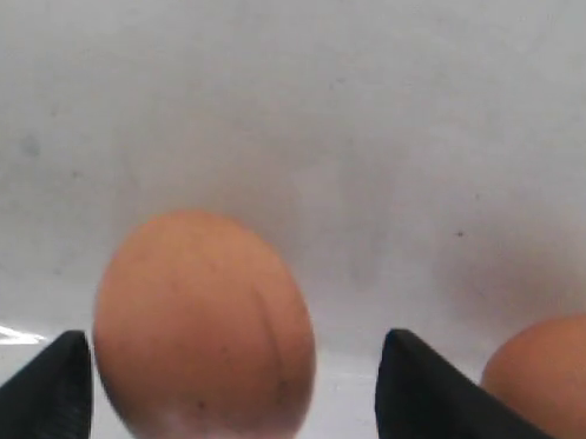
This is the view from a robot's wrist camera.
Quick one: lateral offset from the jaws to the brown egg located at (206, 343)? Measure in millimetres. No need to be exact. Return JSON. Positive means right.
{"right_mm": -5}
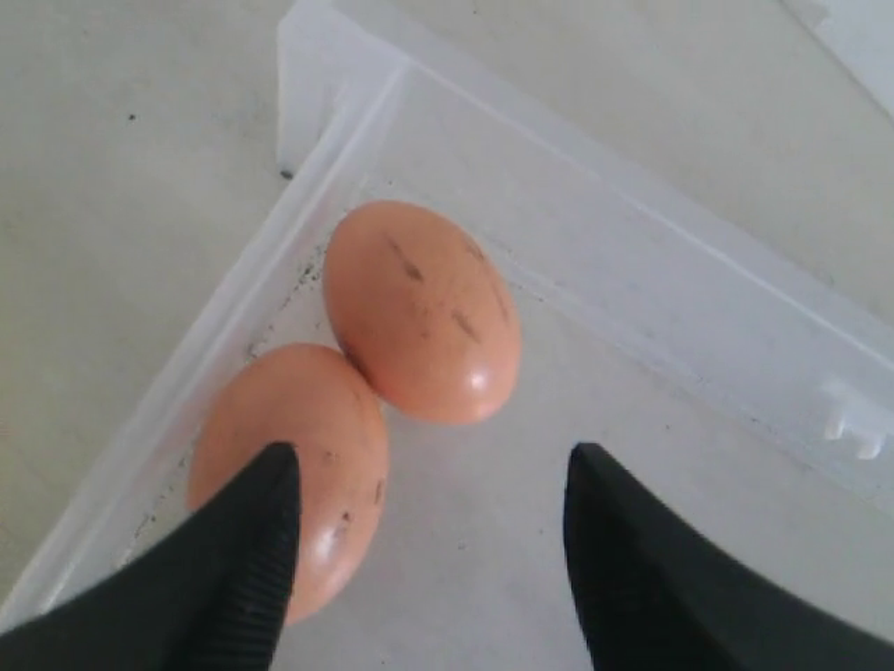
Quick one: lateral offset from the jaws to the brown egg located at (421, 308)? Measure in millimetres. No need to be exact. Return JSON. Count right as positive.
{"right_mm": -4}
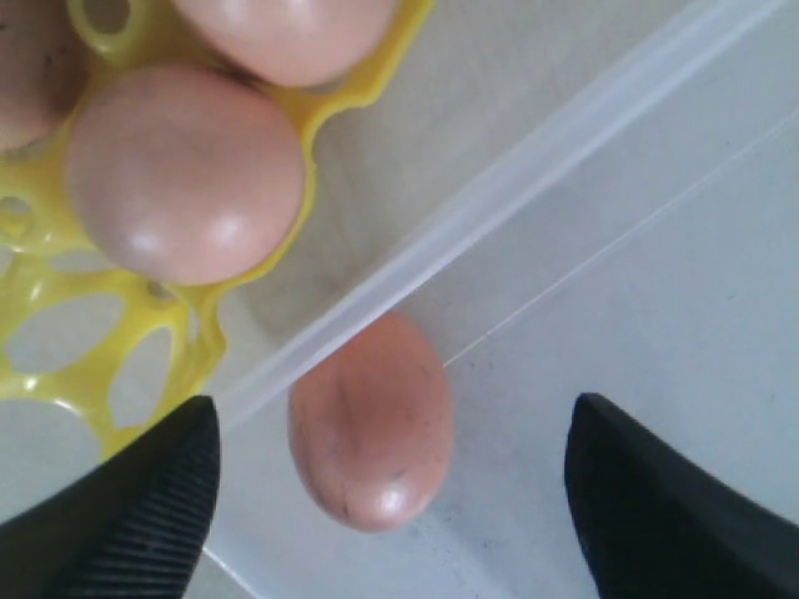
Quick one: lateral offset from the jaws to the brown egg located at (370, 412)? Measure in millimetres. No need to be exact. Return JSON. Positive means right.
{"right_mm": -5}
